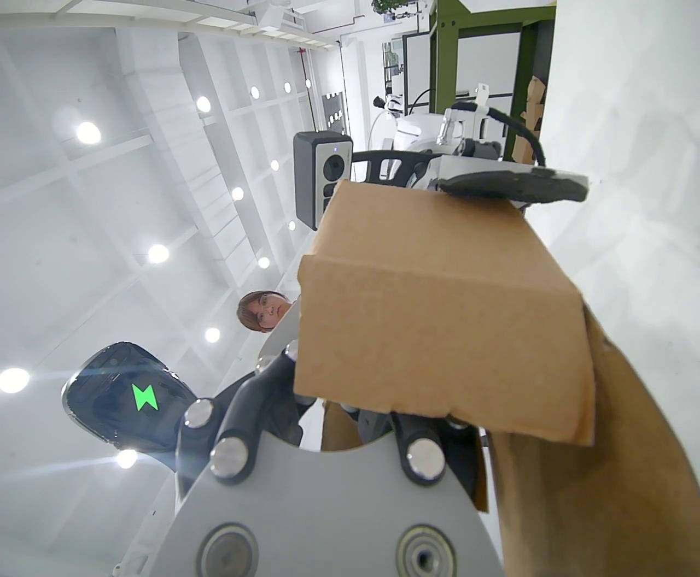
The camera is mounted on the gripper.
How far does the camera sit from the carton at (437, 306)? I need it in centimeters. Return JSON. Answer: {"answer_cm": 6.8}
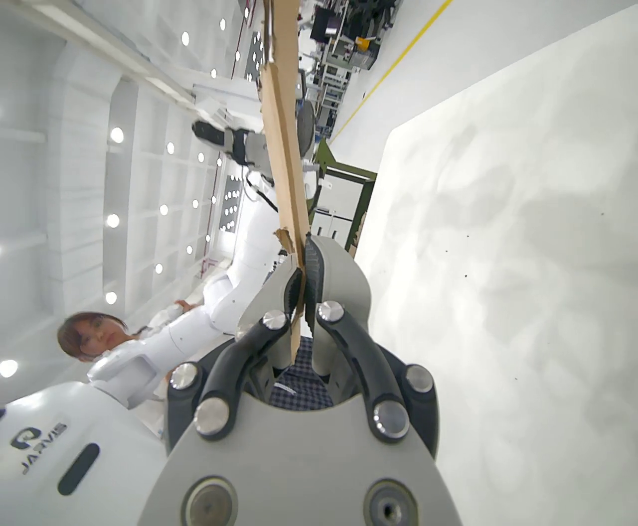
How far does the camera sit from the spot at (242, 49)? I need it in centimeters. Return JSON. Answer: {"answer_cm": 557.9}
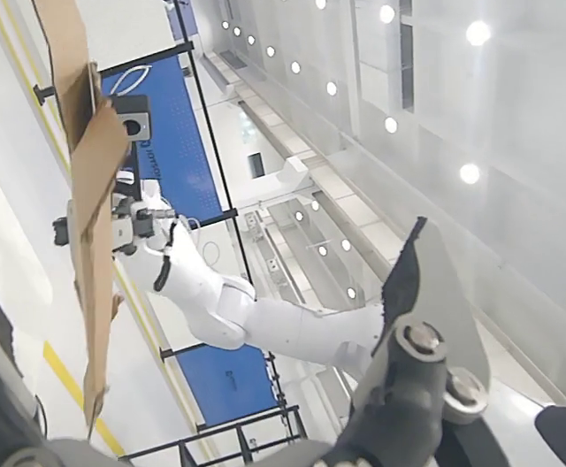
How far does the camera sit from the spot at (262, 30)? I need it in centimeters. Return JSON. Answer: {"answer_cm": 735.8}
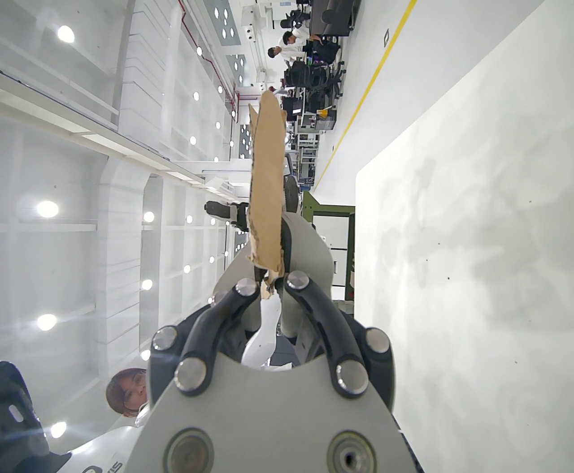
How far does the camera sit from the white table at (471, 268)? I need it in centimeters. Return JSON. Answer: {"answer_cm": 24.8}
